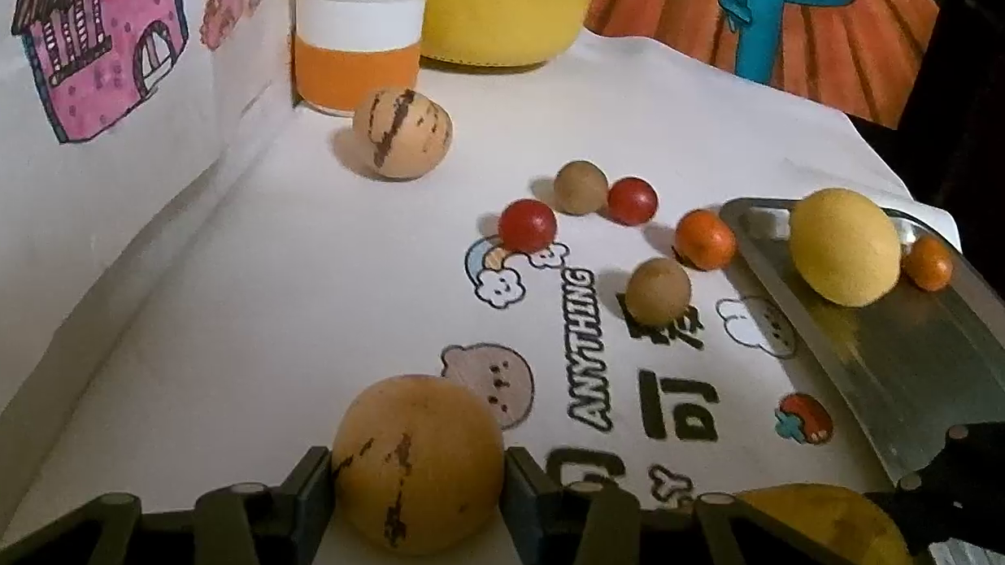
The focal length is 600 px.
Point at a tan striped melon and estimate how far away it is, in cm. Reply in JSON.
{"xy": [417, 462], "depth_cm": 13.6}
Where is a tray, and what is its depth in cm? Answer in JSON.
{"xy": [899, 354], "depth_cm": 22.4}
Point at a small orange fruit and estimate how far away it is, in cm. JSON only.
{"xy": [928, 264], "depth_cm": 25.4}
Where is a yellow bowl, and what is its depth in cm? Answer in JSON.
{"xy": [509, 13], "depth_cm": 36.9}
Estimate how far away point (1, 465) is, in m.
0.143
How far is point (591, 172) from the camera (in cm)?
27.8
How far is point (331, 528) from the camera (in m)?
0.159
